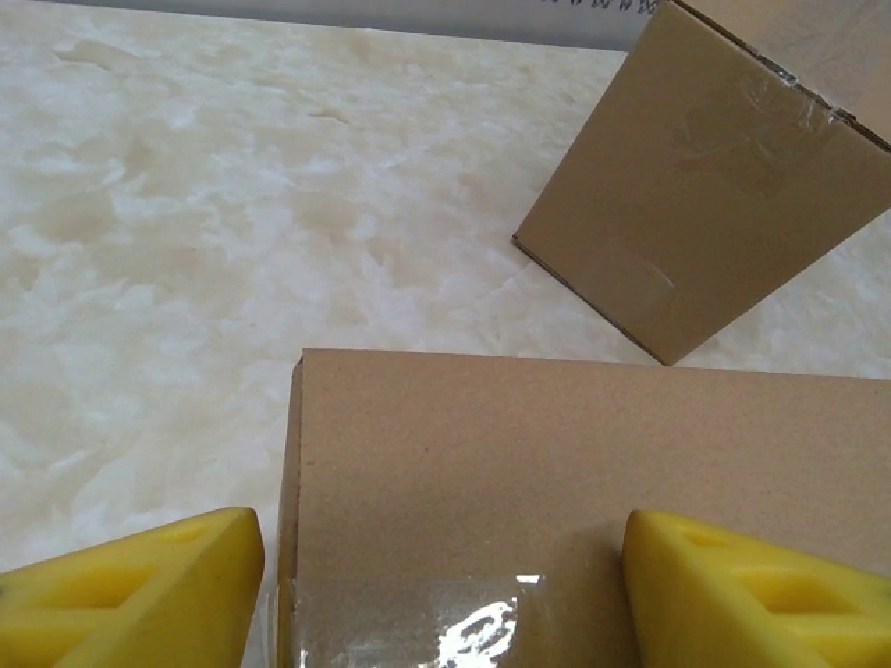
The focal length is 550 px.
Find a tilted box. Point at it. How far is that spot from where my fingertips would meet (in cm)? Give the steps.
Where the fingertips would meet: at (441, 538), depth ≈ 9.4 cm
Tilted box: at (724, 181), depth ≈ 25.9 cm
Forward = object depth - fingertip depth = 25.9 - 9.4 = 16.5 cm
Right of the fingertips ≈ 13.7 cm
Down from the fingertips ≈ -10.9 cm
Total distance = √(forward² + right² + down²) = √(16.5² + 13.7² + (-10.9)²) = 24.1 cm
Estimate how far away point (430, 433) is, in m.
0.098
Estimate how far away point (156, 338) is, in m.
0.265
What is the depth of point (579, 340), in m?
0.340
